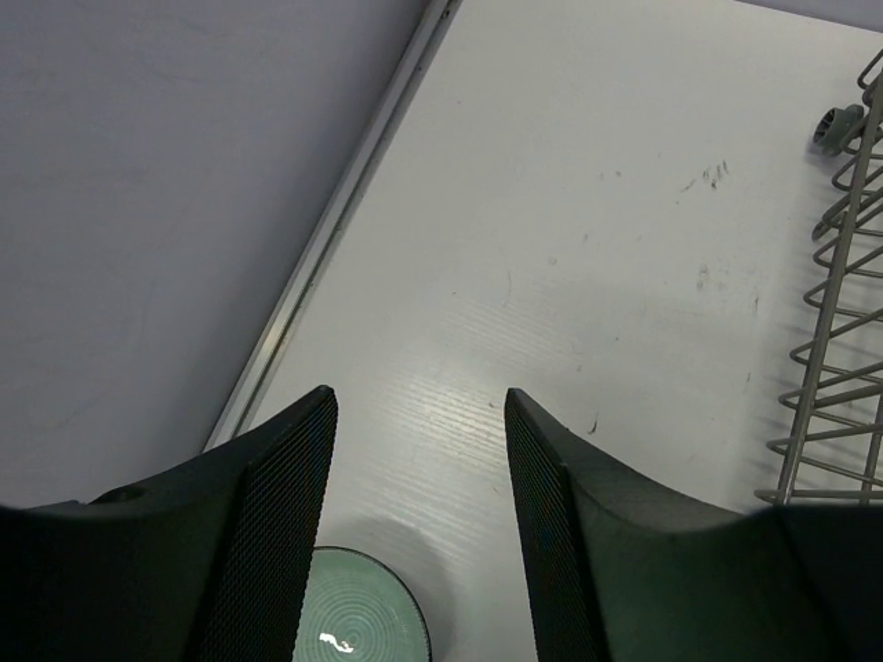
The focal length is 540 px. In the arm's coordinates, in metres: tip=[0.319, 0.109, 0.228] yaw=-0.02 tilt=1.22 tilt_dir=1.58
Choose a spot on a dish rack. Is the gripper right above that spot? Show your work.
Dish rack: pixel (838, 399)
Where the gripper would land: (454, 470)
Offset right in the picture ~ 0.246 m
Offset up in the picture ~ 0.045 m
Picture right, in the arm's axes = (cos(yaw), sin(yaw)) = (cos(-0.02), sin(-0.02)) = (1.000, -0.020)
Picture up, in the arm's axes = (-sin(yaw), cos(yaw)) = (0.020, 1.000)
Move = offset right * picture right + offset up * picture up = 0.246 * (1.000, -0.020) + 0.045 * (0.020, 1.000) = (0.247, 0.040) m
Goal = tip + move = (0.319, 0.109) + (0.247, 0.040) = (0.566, 0.149) m
Distance to move = sqrt(0.247**2 + 0.040**2) = 0.250 m
Lined up (within 0.02 m)? 0.250 >= 0.02, so no
